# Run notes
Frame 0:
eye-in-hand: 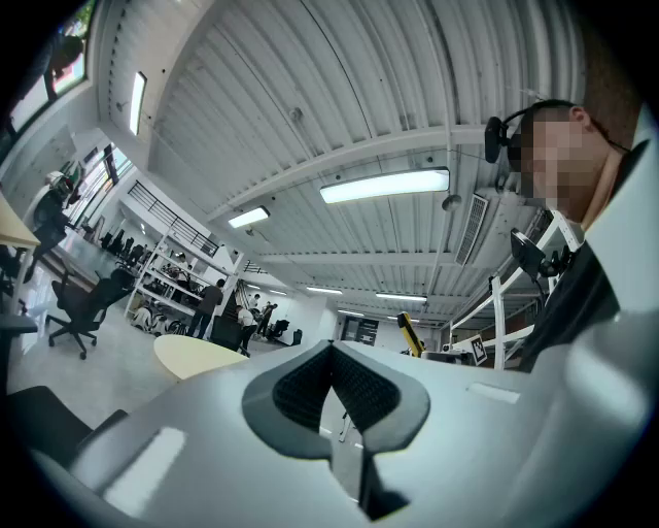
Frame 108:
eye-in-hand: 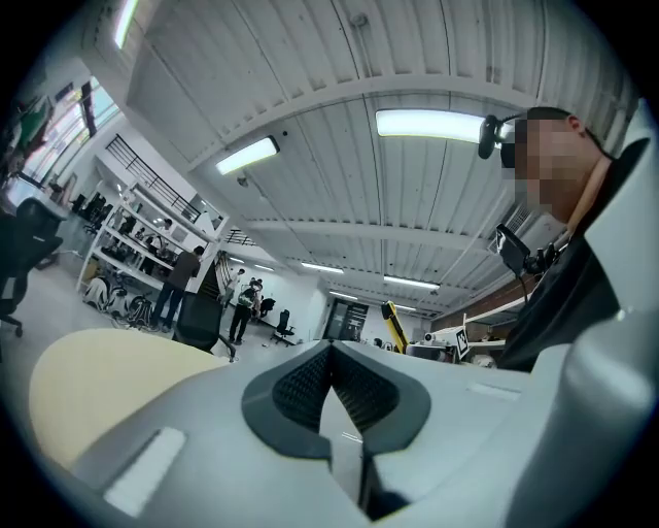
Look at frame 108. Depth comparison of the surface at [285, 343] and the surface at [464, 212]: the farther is the surface at [285, 343].
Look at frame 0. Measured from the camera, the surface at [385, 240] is 2.5 m away.
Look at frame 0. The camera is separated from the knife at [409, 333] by 0.3 m.
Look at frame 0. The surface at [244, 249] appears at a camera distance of 4.3 m.
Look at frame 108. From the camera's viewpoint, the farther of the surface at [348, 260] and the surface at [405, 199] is the surface at [348, 260].
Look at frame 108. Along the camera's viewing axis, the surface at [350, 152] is 1.5 m out.
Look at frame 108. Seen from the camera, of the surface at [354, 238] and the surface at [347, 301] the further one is the surface at [347, 301].
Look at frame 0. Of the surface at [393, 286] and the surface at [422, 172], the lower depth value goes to the surface at [422, 172].
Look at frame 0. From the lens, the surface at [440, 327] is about 4.9 m away.
